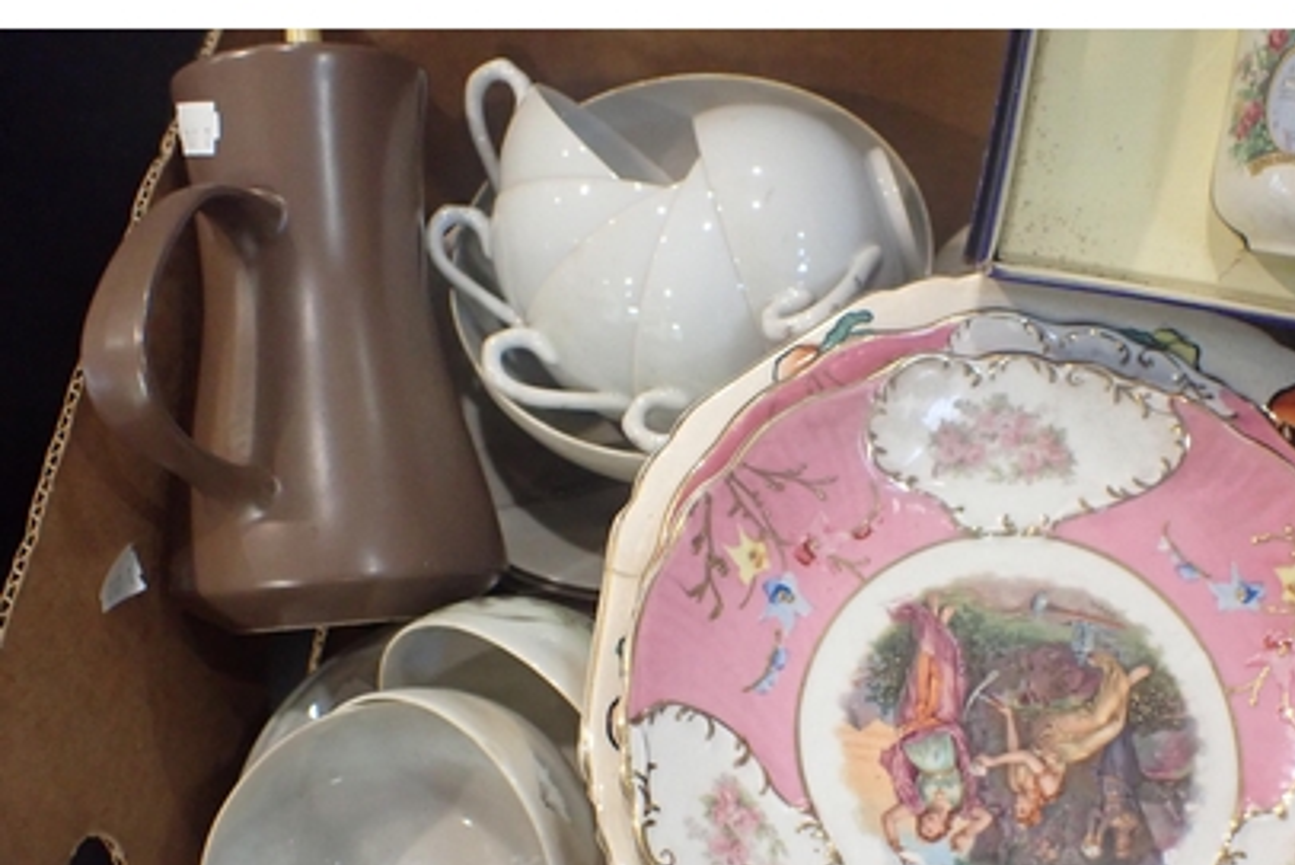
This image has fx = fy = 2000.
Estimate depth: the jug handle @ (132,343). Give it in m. 0.560 m
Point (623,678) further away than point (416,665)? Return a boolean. false
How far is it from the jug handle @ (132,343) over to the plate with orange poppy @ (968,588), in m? 0.247 m
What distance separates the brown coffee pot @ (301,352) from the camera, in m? 0.618 m
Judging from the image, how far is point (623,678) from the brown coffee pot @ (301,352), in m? 0.157 m
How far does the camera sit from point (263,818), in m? 0.652 m
